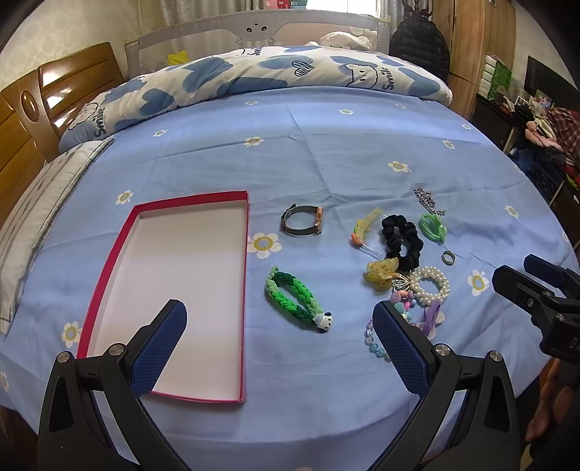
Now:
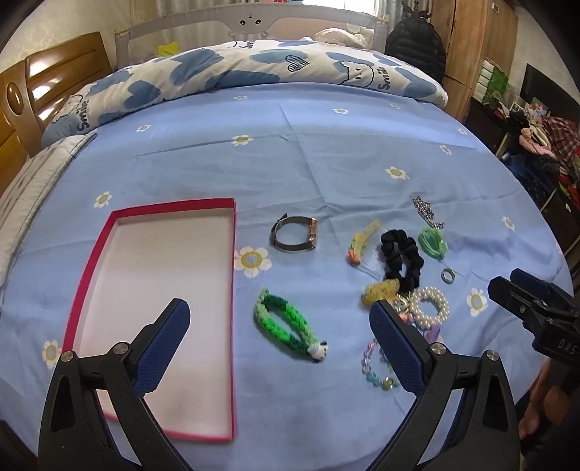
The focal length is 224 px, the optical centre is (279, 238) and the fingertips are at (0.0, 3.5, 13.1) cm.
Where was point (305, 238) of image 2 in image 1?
[311, 224]
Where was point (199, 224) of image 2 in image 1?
[216, 215]
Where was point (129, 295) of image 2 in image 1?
[150, 279]
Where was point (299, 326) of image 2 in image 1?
[305, 299]
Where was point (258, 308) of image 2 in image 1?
[268, 283]
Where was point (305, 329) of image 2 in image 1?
[311, 302]
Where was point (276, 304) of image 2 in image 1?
[284, 279]
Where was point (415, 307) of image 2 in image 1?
[415, 284]
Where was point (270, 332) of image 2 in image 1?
[279, 303]
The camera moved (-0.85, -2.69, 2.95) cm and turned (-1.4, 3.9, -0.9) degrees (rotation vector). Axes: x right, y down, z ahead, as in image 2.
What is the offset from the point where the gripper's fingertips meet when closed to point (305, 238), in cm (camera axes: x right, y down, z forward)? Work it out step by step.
Match in image 1: (311, 224)
Lens distortion: small
Corrected for the turn = (311, 224) rotated by (1.4, -3.9, 0.9) degrees = (296, 219)
Shift in y = 219 - 238 = -19 px
Pixels from centre = 219 - 238 = -19 px
Depth = (focal length * move down - pixels from centre * move ahead) / shift = (224 * (-2.69) - (-19) * 2.95) / (-19) = (-602.56 - (-56.05)) / (-19) = -546.51 / (-19) = 28.8 cm
Right of the camera = (x - centre x) * depth / focal length = (305 - 279) * 28.8 / 224 = 3.3 cm
Down from the camera = (y - centre y) * depth / focal length = (238 - 238) * 28.8 / 224 = 0.0 cm
From the fingertips = (right, down, depth) - fingertips = (3.3, 0.0, 28.8) - (0.0, 3.5, 13.1) = (3.3, -3.5, 15.7) cm
Would the fingertips close on that exact spot? no
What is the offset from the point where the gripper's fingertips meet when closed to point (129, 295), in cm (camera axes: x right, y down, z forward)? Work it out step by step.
Match in image 1: (150, 279)
Lens distortion: too large to triangulate
Estimated depth ~ 22.9 cm
Right of the camera ~ -18.8 cm
Down from the camera ~ 7.1 cm
From the fingertips = (right, down, depth) - fingertips = (-18.8, 7.1, 22.9) - (0.0, 3.5, 13.1) = (-18.8, 3.6, 9.8) cm
Would the fingertips close on that exact spot? no
